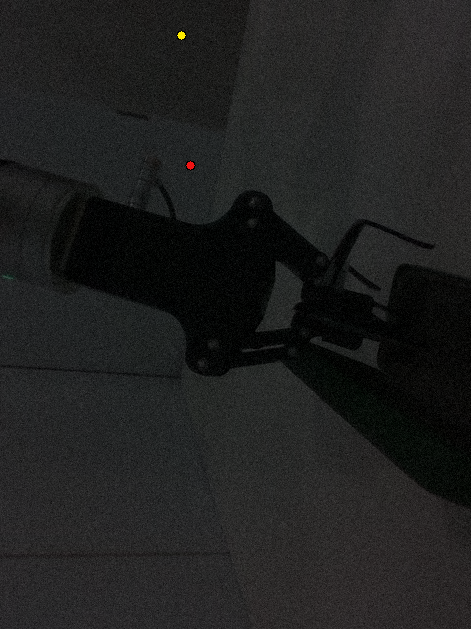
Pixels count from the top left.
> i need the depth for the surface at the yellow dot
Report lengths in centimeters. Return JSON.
{"estimate_cm": 185}
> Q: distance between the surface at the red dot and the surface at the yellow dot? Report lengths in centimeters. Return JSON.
{"estimate_cm": 119}
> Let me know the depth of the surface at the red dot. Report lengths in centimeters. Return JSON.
{"estimate_cm": 87}
